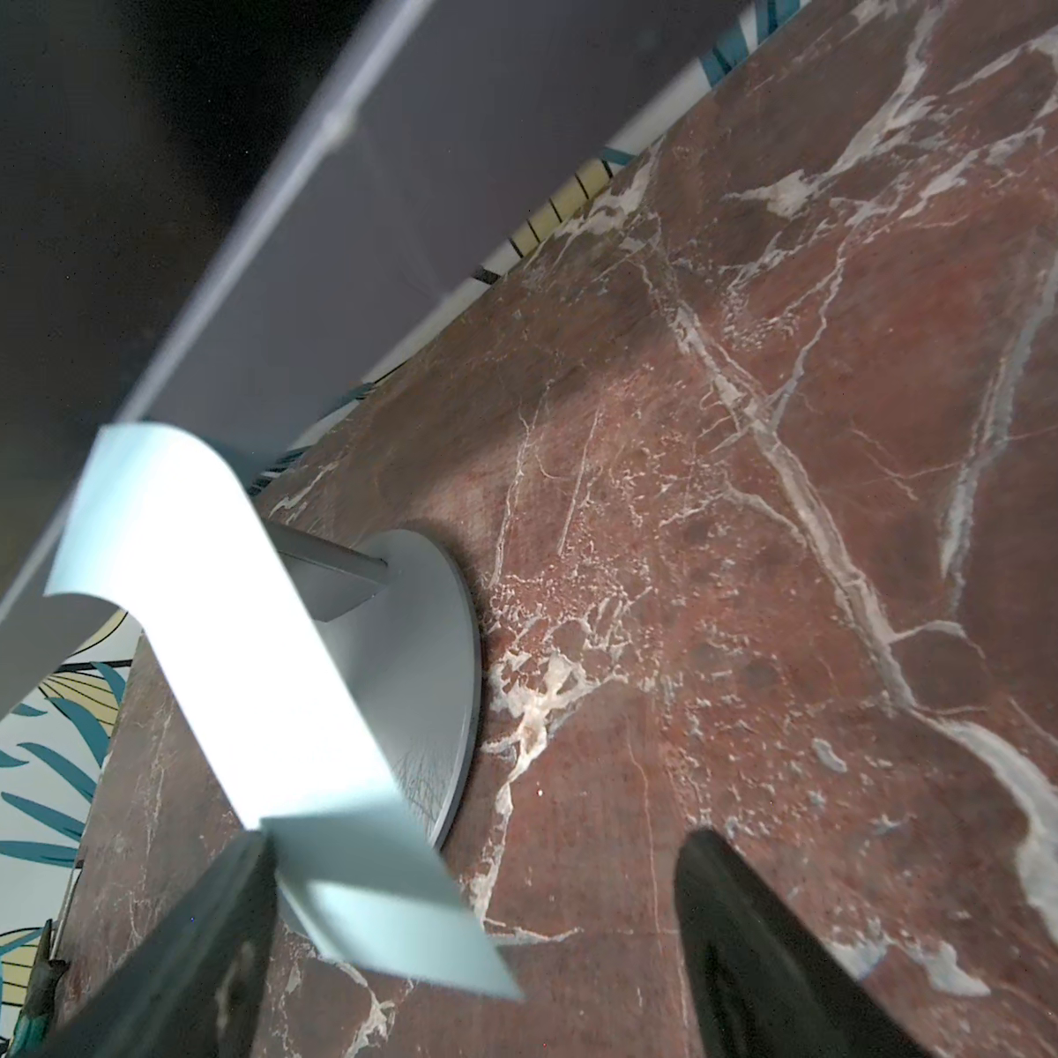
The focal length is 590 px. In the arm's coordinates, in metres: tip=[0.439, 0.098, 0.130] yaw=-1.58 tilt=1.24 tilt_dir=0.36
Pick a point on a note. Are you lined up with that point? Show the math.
Note: pixel (246, 661)
Going straight down, the gripper lands at: (476, 858)
Error right in the image ≈ 0.002 m
Error up in the image ≈ 0.018 m
Image right, in the arm's axes = (cos(yaw), sin(yaw)) = (cos(-1.58), sin(-1.58)) = (-0.009, -1.000)
Image up, in the arm's axes = (-sin(yaw), cos(yaw)) = (1.000, -0.009)
Move = error right * image right + error up * image up = 0.002 * (-0.009, -1.000) + 0.018 * (1.000, -0.009) = (0.018, -0.002) m
Target = tip + move = (0.439, 0.098) + (0.018, -0.002) = (0.457, 0.096) m
Length of the move = sqrt(0.018^2 + (-0.002)^2) = 0.018 m
Lined up (within 0.02 m)? 0.018 < 0.02, so yes
